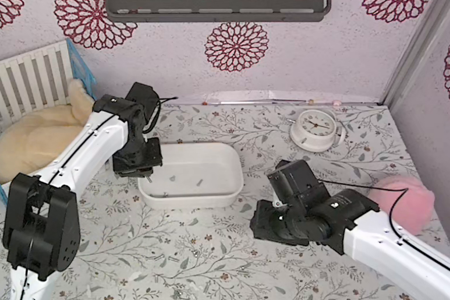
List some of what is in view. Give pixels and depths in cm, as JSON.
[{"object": "white alarm clock", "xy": [314, 129], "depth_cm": 112.9}]
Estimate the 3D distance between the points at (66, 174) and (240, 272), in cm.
49.3
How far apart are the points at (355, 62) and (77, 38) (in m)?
0.75
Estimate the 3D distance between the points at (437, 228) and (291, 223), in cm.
52.8
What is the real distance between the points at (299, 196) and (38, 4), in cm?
76.3
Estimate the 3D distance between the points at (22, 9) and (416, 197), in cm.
99.1
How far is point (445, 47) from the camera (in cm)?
103.5
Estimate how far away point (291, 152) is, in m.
1.14
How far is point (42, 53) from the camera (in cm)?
106.2
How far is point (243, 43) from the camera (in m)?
1.15
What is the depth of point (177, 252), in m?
0.95
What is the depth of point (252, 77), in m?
1.24
